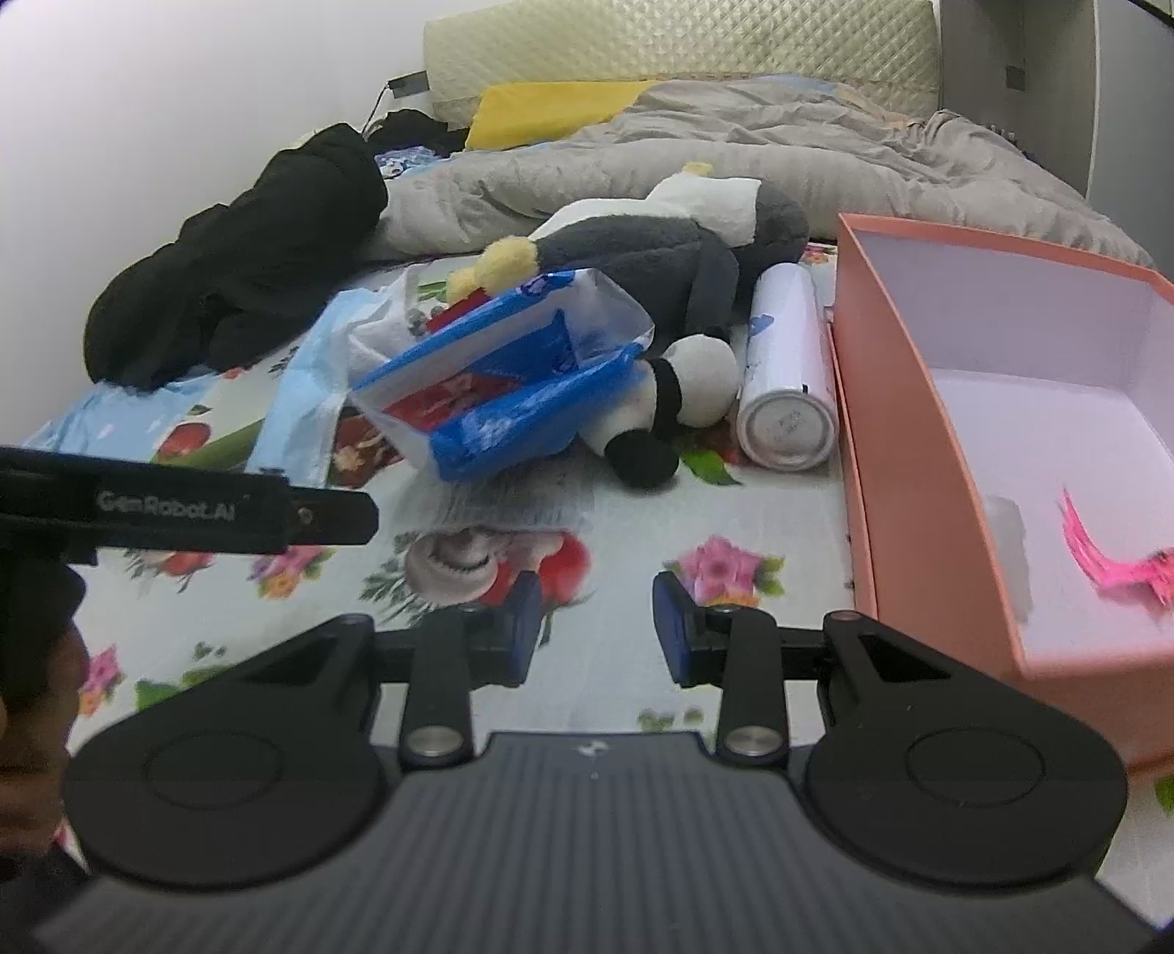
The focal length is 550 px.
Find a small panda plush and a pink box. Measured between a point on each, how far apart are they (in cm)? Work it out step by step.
Small panda plush: at (690, 385), depth ≈ 31.1 cm
Pink box: at (1004, 372), depth ≈ 35.0 cm
Offset across the image ≈ 28.0 cm
Depth offset = 35.0 − 31.1 = 3.9 cm
Distance = √(offset across the image² + depth offset²) = √(28.0² + 3.9²) = 28.3 cm
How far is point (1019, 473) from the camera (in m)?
0.274
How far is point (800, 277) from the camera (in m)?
0.396
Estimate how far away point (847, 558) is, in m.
0.253
